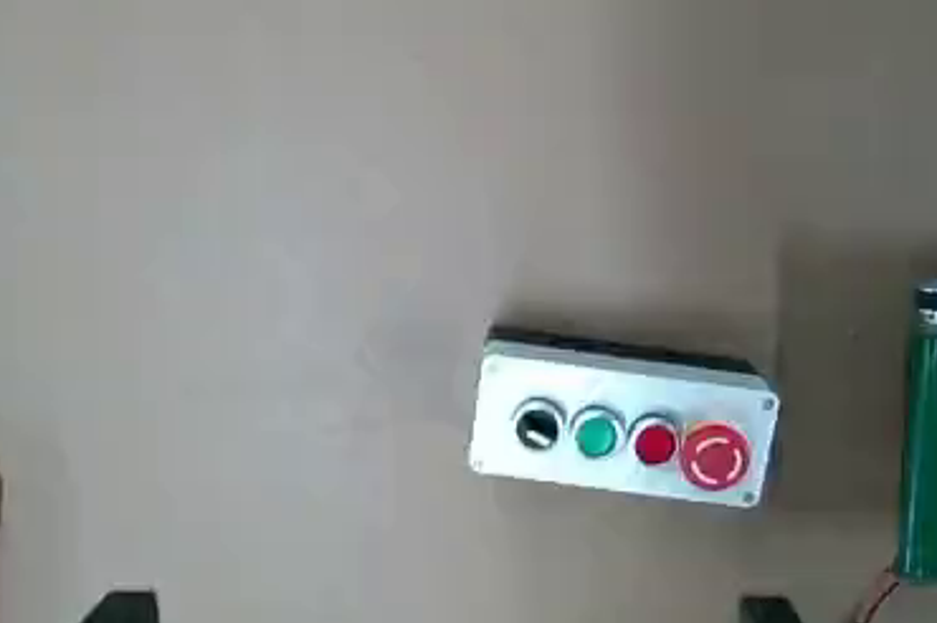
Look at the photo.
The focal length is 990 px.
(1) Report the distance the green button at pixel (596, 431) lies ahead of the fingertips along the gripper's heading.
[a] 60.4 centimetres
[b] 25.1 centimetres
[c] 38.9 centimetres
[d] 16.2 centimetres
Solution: [c]
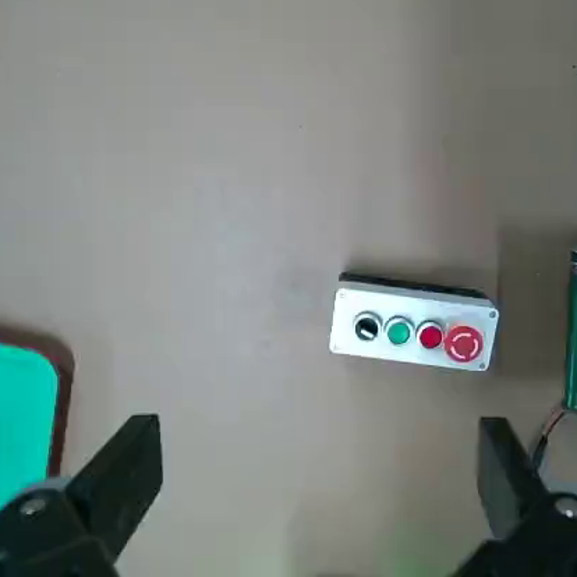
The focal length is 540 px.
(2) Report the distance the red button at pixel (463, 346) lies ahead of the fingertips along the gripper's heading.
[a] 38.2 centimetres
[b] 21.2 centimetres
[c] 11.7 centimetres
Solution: [a]
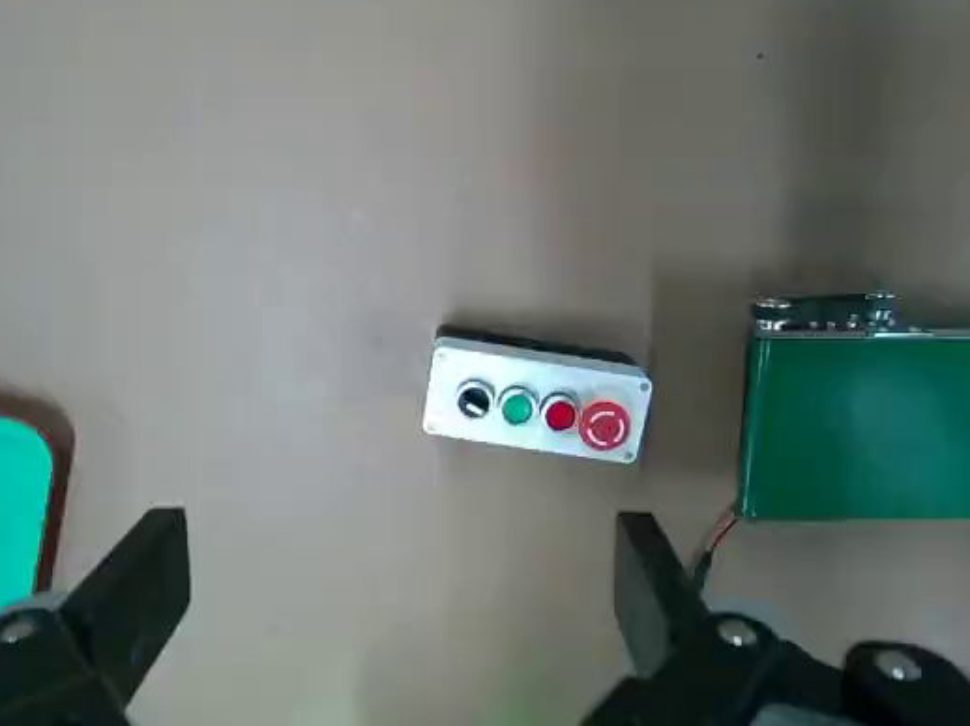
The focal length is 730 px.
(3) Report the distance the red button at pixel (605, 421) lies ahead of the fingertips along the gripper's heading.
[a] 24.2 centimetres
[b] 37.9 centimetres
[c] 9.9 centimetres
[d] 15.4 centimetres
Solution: [b]
